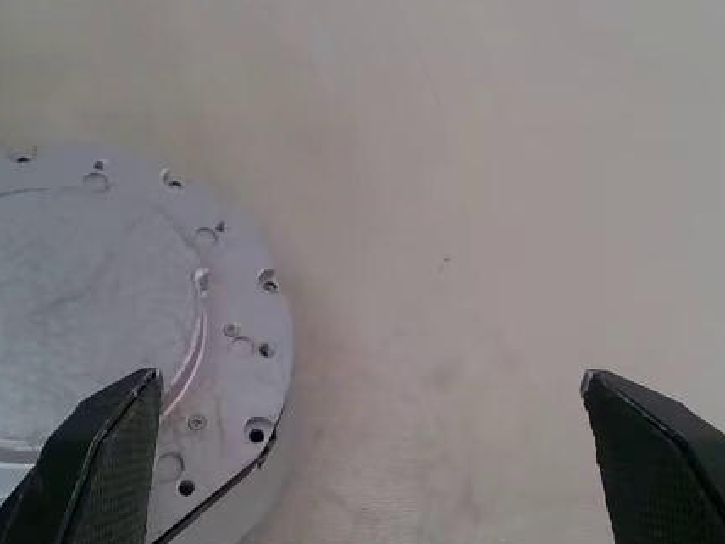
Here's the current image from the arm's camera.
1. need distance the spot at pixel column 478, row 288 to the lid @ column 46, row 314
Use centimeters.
12.2 cm.
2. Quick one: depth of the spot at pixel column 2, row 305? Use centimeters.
11.7 cm.
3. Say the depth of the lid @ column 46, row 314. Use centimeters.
11.8 cm.
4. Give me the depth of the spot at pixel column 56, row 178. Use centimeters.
13.8 cm.
